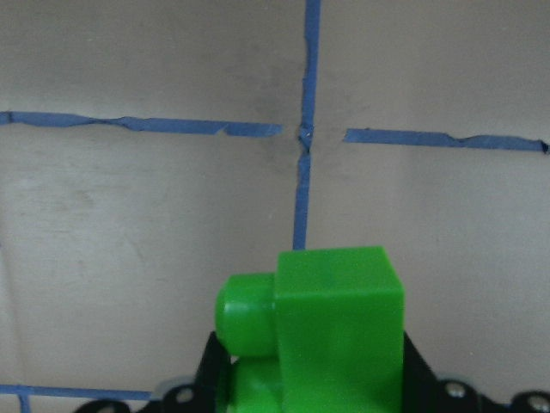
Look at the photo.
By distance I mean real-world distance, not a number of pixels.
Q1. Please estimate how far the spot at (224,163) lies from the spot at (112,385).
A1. 22.8 cm

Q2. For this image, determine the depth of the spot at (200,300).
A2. 32.8 cm

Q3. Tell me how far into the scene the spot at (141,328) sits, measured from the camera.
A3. 33.5 cm

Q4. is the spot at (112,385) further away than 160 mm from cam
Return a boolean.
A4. True

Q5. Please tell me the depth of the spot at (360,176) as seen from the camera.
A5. 29.7 cm

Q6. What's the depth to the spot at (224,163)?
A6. 29.4 cm

